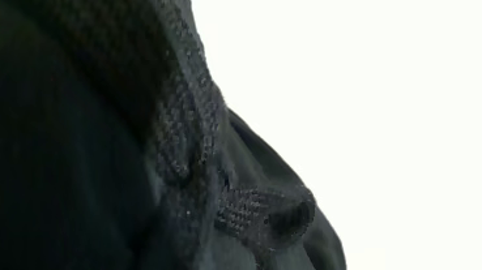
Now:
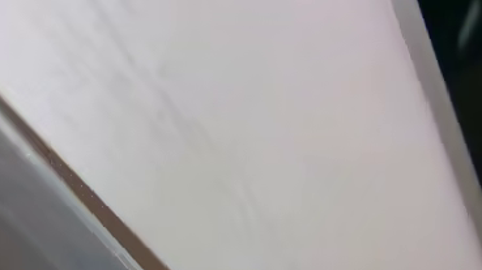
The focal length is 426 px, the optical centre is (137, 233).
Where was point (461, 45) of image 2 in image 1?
out of view
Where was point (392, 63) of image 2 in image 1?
out of view
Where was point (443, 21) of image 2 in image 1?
out of view
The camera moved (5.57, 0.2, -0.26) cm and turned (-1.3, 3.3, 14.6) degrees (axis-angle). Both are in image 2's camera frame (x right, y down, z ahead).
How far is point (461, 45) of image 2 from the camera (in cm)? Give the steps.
Match in image 1: out of view, so can't triangulate
Depth ≈ 41.0 cm
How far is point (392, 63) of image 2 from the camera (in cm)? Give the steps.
Match in image 1: out of view, so can't triangulate
Depth ≈ 39.5 cm
